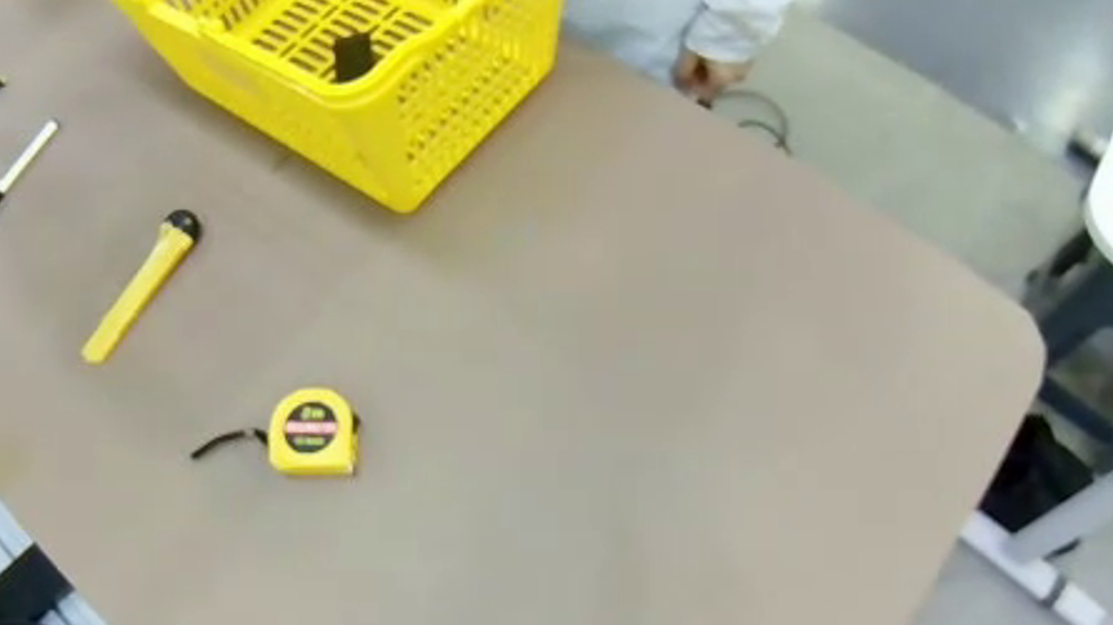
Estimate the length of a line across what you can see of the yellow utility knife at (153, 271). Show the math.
Real size ≈ 14.5 cm
Edge pixels: (92, 363), (192, 213)
Size in the image = √((192 - 92)² + (363 - 213)²) = 180 px
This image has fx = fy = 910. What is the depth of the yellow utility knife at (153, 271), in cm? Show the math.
Depth = focal length × real size / size in the image = 910 × 14.5 / 180 = 73.3 cm
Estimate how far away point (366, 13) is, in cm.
76.6
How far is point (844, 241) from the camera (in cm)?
62.4
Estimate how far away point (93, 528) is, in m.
0.635
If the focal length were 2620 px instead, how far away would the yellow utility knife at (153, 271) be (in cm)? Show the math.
Depth = focal length × real size / size in the image = 2620 × 14.5 / 180 = 211.1 cm
